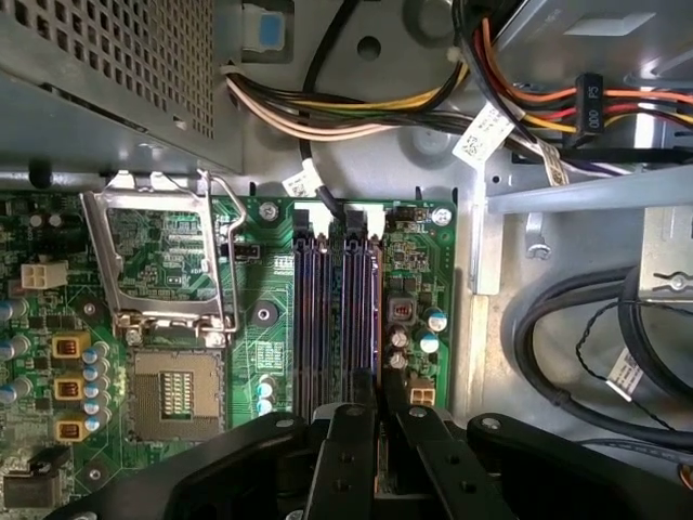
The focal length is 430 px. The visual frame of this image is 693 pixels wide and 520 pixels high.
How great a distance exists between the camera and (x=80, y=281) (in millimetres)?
180

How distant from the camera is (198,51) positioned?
13.0cm

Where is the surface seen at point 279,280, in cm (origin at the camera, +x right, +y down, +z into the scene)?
(-2.9, 0.6, 18.1)

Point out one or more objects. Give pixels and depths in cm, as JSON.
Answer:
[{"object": "open processor socket", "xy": [168, 395], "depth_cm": 18.6}]

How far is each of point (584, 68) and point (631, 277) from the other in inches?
3.30

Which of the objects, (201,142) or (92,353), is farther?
(92,353)

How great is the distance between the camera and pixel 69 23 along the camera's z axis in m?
0.068

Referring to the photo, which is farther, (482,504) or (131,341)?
(131,341)

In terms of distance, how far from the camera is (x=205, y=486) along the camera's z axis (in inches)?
3.45

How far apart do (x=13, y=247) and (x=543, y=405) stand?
0.248m

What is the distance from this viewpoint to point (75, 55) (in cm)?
7.0

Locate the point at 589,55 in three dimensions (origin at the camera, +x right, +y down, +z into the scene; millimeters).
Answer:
(79, -68, 137)

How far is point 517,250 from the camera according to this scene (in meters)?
0.195

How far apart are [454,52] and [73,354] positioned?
0.192 m

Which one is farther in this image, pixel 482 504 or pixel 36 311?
pixel 36 311

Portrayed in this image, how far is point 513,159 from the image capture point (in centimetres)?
18.1

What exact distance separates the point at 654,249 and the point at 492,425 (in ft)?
0.275

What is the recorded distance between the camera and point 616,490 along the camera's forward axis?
3.10 inches
